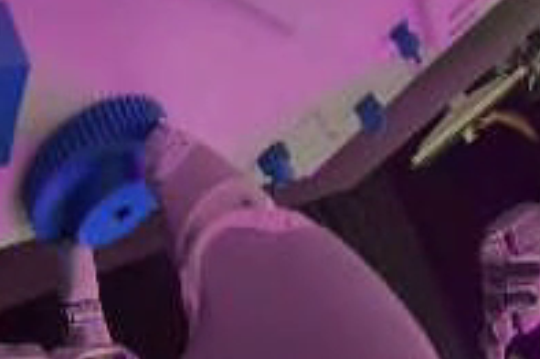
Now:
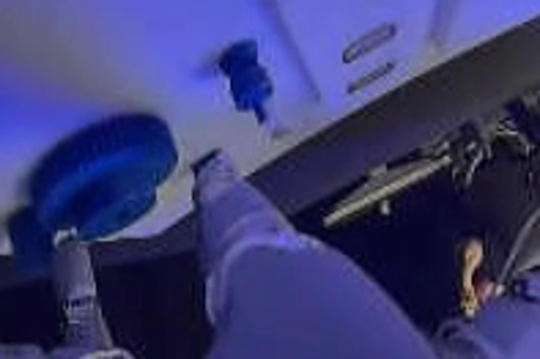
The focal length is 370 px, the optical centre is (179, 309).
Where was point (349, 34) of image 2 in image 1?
[452, 4]
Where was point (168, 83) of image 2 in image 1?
[366, 50]
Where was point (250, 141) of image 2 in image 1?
[389, 82]
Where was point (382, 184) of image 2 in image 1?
[464, 111]
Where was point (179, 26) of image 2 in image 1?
[381, 19]
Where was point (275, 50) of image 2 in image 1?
[414, 21]
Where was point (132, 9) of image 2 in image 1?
[370, 15]
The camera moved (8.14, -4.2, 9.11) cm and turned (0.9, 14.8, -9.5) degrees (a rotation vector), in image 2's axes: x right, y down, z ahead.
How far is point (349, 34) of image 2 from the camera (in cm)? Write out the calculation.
Match in image 1: (452, 4)
Lens distortion: too large to triangulate
Depth by eye: about 10.6 cm
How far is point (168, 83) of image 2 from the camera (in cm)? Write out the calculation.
Match in image 1: (366, 50)
Lens distortion: too large to triangulate
Depth by eye: about 11.5 cm
